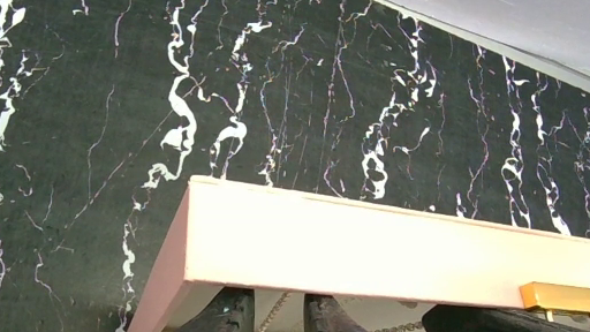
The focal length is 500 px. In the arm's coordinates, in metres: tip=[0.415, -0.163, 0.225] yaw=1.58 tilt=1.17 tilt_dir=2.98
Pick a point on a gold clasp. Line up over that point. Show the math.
Gold clasp: pixel (550, 297)
Going straight down, the gripper lands at: (276, 289)
Offset right in the image ≈ 0.068 m
Offset up in the image ≈ -0.004 m
Image right, in the arm's axes = (cos(yaw), sin(yaw)) = (cos(1.58), sin(1.58)) = (-0.009, 1.000)
Image up, in the arm's axes = (-sin(yaw), cos(yaw)) = (-1.000, -0.009)
Move = offset right × image right + offset up × image up = 0.068 × (-0.009, 1.000) + (-0.004) × (-1.000, -0.009) = (0.003, 0.068) m
Target = tip + move = (0.415, -0.163) + (0.003, 0.068) = (0.418, -0.095) m
Distance to move = √(0.003² + 0.068²) = 0.068 m
Lined up before moving (within 0.02 m)? 0.068 ≥ 0.02, so no
